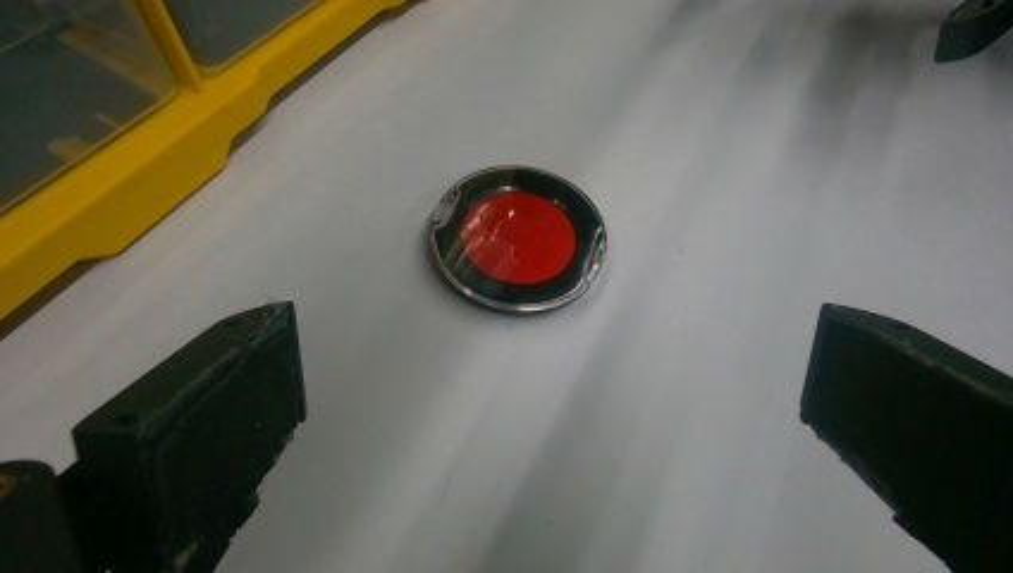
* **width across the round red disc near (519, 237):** 1.6 inches
